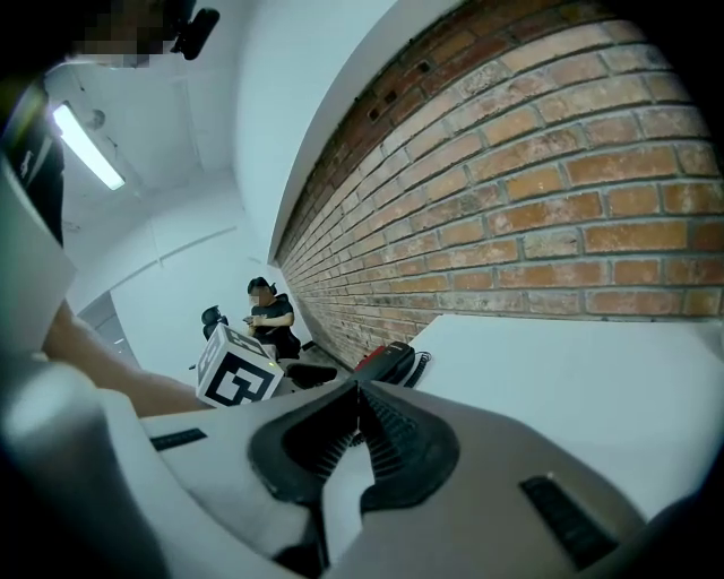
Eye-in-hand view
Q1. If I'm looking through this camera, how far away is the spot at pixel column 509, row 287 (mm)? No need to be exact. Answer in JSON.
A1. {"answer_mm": 308}

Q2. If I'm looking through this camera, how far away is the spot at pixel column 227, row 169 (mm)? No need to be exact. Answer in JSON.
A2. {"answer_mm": 1807}

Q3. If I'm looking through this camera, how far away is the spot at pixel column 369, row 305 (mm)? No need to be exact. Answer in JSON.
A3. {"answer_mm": 800}

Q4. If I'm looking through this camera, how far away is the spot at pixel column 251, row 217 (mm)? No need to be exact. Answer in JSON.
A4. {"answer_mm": 1724}

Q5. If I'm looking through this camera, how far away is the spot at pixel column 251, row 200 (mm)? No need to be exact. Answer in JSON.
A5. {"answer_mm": 1411}

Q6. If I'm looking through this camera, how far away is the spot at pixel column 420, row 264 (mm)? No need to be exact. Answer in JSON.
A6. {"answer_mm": 482}

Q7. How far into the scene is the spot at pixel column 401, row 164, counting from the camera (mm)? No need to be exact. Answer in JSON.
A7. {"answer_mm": 389}

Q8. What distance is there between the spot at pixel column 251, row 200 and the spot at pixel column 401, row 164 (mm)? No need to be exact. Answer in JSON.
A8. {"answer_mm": 1679}

